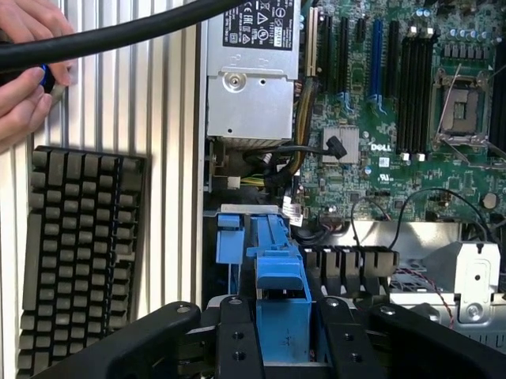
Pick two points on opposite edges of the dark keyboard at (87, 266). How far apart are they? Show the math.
Real size ≈ 12.2 cm
Endpoints: (25, 262), (133, 269)
Size in pixels = √((133 - 25)² + (269 - 262)²) = 108 px
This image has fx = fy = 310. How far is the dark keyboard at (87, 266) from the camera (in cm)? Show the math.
Distance from the camera = focal length × real size / size in pixels = 310 × 12.2 / 108 = 35.0 cm
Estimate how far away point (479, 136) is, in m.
0.398
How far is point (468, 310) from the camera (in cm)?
32.8
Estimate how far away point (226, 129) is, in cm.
22.8
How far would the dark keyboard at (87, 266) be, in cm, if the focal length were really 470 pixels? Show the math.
Distance from the camera = focal length × real size / size in pixels = 470 × 12.2 / 108 = 53.1 cm
